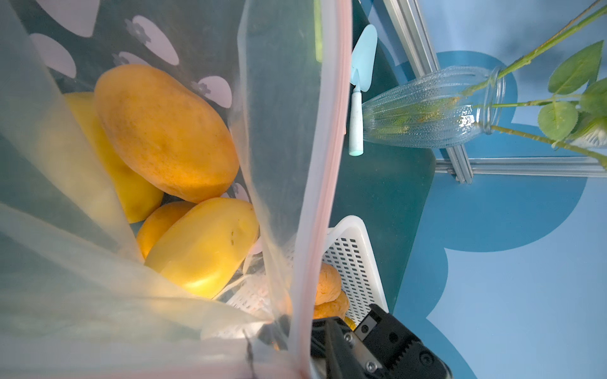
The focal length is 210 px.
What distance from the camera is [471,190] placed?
63.3 centimetres

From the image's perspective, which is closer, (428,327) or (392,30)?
(392,30)

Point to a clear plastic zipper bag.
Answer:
(279,131)

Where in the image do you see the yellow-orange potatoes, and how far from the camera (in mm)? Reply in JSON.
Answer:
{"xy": [164, 131], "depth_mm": 140}

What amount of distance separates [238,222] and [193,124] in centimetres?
7.3

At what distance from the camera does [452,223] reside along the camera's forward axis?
0.640m

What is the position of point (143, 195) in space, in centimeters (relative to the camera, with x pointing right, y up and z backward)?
(-13.3, 0.6, -18.0)

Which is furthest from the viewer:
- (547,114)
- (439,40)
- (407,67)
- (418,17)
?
(407,67)

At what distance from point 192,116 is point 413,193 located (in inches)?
23.53

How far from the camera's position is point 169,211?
7.11 inches

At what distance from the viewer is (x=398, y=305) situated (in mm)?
678

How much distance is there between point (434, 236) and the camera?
66.2cm

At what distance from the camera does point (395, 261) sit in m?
0.599

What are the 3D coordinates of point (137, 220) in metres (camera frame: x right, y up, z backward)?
(-0.142, -0.014, -0.185)

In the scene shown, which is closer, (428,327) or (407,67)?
(407,67)

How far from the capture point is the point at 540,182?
21.51 inches

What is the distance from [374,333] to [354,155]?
30.5cm

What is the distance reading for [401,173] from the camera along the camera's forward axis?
53.3 cm

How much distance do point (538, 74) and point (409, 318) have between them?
2.022 ft
